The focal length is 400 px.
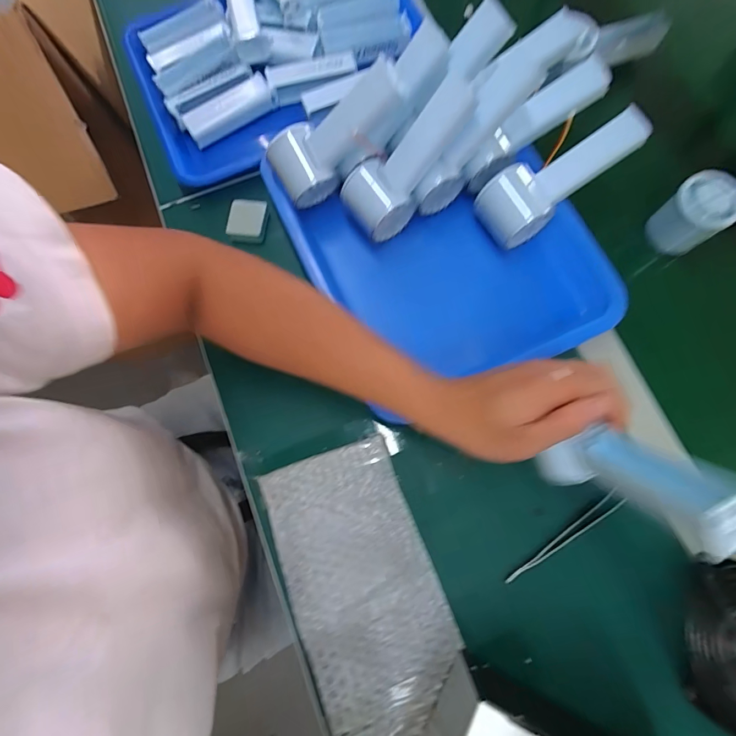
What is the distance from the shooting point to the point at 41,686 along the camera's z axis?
0.575 ft

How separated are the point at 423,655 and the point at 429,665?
1.0 centimetres

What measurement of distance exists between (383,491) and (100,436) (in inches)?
8.91

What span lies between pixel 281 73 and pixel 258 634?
25.84 inches

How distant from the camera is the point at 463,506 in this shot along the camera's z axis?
0.366 m

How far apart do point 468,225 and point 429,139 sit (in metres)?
0.104

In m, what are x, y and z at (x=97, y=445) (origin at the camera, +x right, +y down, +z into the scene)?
(-0.171, 0.049, 0.251)

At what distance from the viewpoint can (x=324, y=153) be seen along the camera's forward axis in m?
0.385

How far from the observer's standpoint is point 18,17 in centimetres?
38.6

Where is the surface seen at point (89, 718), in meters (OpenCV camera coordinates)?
(-0.135, 0.170, 0.193)

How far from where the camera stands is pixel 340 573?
0.352 metres

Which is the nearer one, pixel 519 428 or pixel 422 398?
pixel 519 428

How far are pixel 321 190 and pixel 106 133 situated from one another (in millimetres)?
337

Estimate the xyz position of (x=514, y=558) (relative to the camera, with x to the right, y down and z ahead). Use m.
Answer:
(0.128, 0.168, 0.349)

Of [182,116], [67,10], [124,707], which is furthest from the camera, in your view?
[67,10]

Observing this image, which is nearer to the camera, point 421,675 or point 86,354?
point 86,354

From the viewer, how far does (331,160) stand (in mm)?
390

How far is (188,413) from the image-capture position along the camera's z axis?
1.714ft

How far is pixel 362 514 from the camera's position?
14.31 inches

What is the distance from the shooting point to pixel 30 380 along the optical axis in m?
0.209

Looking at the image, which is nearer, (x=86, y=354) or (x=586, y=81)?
(x=86, y=354)

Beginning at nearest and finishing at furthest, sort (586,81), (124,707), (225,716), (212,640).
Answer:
(124,707)
(212,640)
(586,81)
(225,716)

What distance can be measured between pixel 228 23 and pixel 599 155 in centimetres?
44.9
